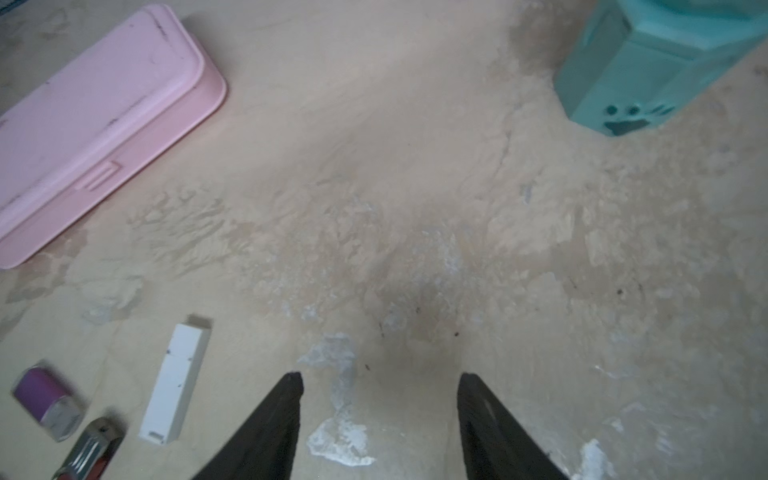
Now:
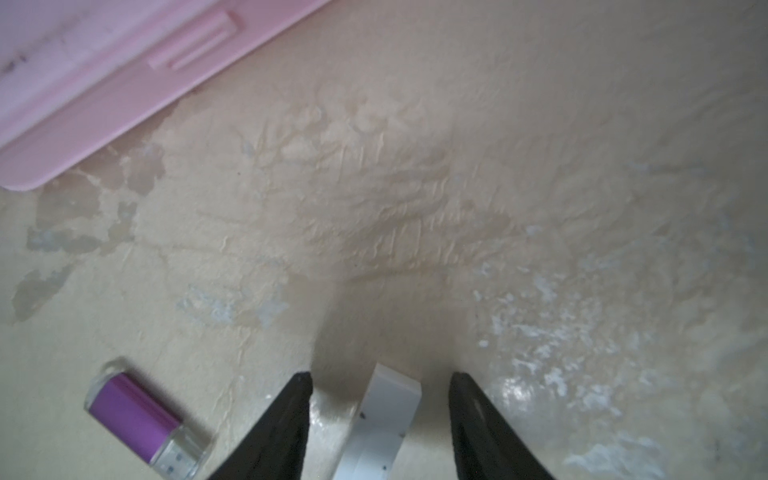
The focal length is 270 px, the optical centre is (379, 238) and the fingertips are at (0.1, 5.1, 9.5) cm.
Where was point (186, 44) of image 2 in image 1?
[92, 177]
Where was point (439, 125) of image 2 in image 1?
[219, 187]
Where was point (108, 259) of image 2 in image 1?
[48, 298]
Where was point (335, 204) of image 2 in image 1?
[169, 237]
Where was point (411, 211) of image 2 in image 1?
[206, 232]
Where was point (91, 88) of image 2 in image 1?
[47, 204]
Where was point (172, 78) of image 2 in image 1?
[90, 194]
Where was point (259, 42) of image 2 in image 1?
[134, 171]
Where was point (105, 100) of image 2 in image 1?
[54, 209]
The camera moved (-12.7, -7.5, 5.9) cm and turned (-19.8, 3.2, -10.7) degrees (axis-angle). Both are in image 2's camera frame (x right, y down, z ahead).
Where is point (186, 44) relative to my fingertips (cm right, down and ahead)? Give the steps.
Match in image 1: (92, 177)
Lens distortion: small
Corrected for the turn = (92, 177) rotated by (19.8, -3.2, 10.7) degrees = (22, -18)
Parallax in x = 22 - 186 = -164 px
Pixels from centre = 22 - 379 = -357 px
Depth = (focal length * move right - pixels from centre * move ahead) / parallax = (270 * (-12.7) - (-357) * 5.9) / (-164) = (-3429 - (-2106.3)) / (-164) = -1322.7 / (-164) = 8.1 cm
Right of the camera ~ -5.8 cm
Down from the camera ~ -5.4 cm
Offset = (right, down, depth) - fingertips = (-5.8, -5.4, 8.1) - (0.1, 5.1, 9.5) = (-5.9, -10.5, -1.4) cm
Between the fingers? no
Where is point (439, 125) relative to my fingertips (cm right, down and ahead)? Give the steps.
Match in image 1: (219, 187)
Lens distortion: small
Corrected for the turn = (219, 187) rotated by (19.8, -3.2, 10.7) degrees = (193, 36)
Parallax in x = 193 - 439 = -246 px
Pixels from centre = 193 - 379 = -186 px
Depth = (focal length * move right - pixels from centre * move ahead) / parallax = (270 * (-12.7) - (-186) * 5.9) / (-246) = (-3429 - (-1097.4)) / (-246) = -2331.6 / (-246) = 9.5 cm
Right of the camera ~ 2.1 cm
Down from the camera ~ -3.7 cm
Offset = (right, down, depth) - fingertips = (2.1, -3.7, 9.5) - (0.1, 5.1, 9.5) = (2.0, -8.8, 0.0) cm
Between the fingers? no
